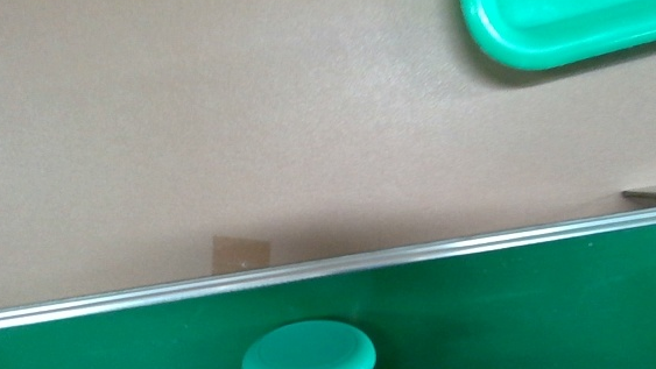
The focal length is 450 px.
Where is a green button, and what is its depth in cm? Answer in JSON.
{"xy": [312, 360], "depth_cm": 13.2}
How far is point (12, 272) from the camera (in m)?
0.234
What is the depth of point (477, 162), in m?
0.214
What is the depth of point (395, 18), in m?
0.204
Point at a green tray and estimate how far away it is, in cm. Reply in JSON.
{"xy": [537, 20], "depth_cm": 19.9}
